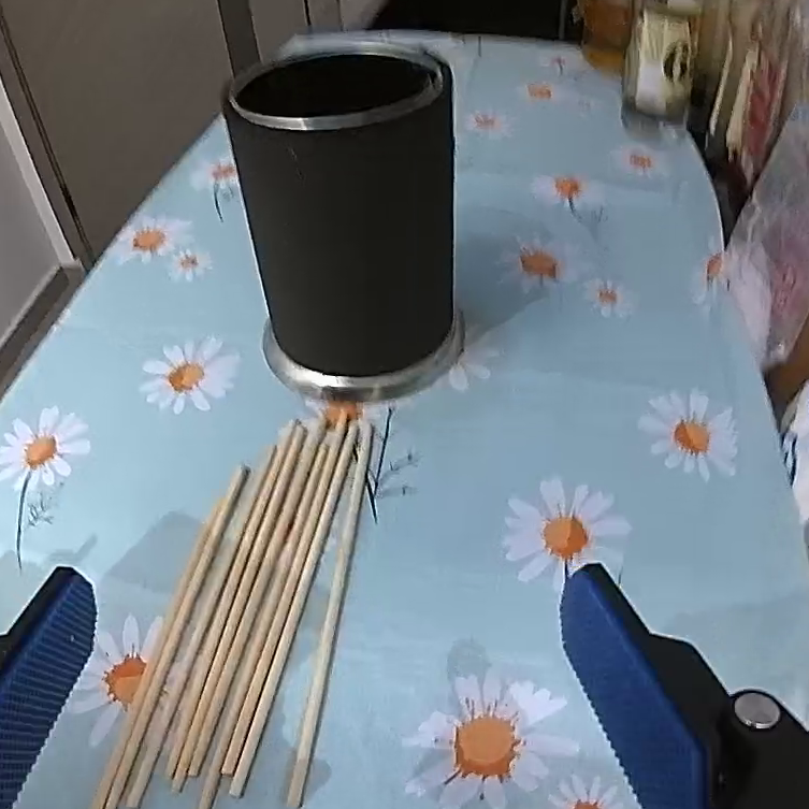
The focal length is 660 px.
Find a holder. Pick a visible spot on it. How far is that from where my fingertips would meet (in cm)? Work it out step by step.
Where the fingertips would meet: pixel (329, 584), depth ≈ 12.9 cm
Holder: pixel (348, 239), depth ≈ 29.1 cm
Forward = object depth − fingertip depth = 29.1 − 12.9 = 16.2 cm
Right of the fingertips ≈ 1.0 cm
Down from the fingertips ≈ -11.0 cm
Total distance = √(forward² + right² + down²) = √(16.2² + 1.0² + (-11.0)²) = 19.6 cm
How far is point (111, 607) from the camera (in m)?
0.298
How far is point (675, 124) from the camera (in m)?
0.507
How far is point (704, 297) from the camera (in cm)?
38.3
